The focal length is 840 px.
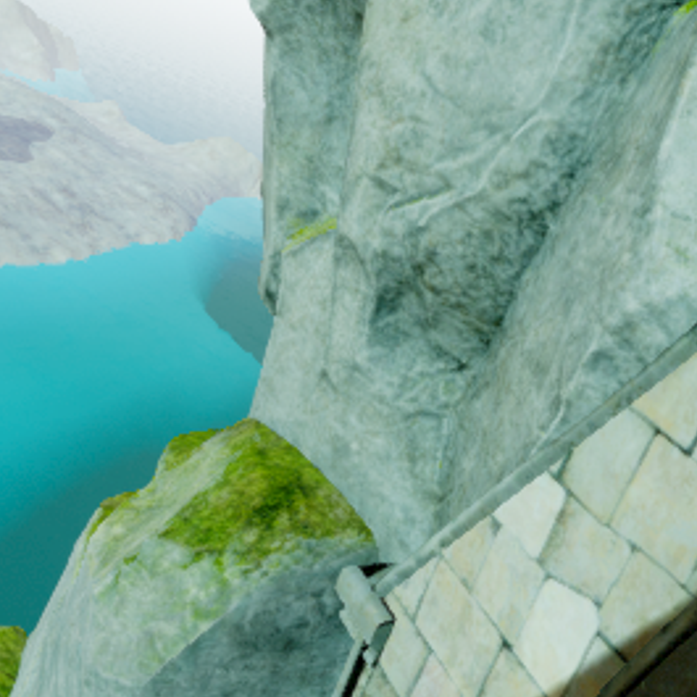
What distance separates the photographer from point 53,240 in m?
48.2

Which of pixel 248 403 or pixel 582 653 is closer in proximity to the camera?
pixel 582 653

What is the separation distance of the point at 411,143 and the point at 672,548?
2.49m

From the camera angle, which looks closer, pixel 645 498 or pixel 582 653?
pixel 645 498

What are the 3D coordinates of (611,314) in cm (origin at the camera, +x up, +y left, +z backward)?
(13, -100, -307)

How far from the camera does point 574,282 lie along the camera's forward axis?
11.5 ft

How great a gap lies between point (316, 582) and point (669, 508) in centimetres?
290

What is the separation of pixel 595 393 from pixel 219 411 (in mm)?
42449

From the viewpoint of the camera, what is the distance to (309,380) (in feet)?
18.9

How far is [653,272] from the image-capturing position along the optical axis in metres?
2.93

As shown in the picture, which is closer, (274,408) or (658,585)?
(658,585)

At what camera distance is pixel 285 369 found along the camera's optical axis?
601 centimetres

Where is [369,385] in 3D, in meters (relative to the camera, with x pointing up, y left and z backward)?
(-0.23, -0.16, -5.24)

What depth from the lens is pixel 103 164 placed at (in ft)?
193

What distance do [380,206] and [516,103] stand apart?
1.05 m

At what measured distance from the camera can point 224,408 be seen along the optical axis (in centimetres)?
4524

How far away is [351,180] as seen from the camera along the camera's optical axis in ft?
16.0

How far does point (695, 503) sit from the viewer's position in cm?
285

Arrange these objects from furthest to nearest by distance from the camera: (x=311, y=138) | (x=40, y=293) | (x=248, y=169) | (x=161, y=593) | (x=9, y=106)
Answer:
1. (x=248, y=169)
2. (x=9, y=106)
3. (x=40, y=293)
4. (x=311, y=138)
5. (x=161, y=593)

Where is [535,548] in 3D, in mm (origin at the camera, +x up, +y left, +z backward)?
(-868, -822, -3543)

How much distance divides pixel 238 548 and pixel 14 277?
140 feet

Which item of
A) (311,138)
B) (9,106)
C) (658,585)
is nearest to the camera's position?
(658,585)

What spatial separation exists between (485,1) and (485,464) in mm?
2224
